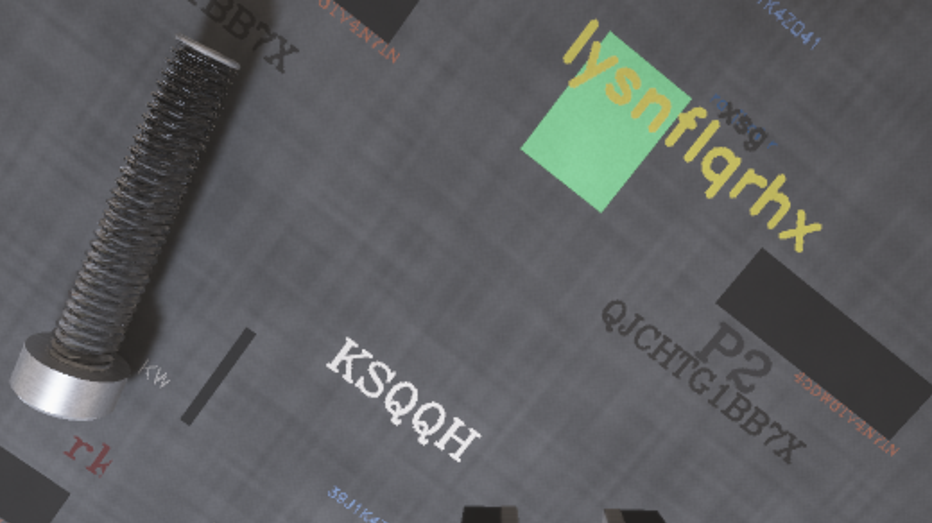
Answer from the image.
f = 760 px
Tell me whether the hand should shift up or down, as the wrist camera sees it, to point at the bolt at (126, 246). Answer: up
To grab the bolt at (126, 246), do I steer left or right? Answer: left
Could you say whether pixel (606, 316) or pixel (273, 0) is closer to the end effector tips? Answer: pixel (606, 316)
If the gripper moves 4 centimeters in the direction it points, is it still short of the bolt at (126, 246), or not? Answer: Yep.
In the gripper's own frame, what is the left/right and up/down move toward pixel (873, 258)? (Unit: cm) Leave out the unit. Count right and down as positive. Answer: (9.0, -2.3)
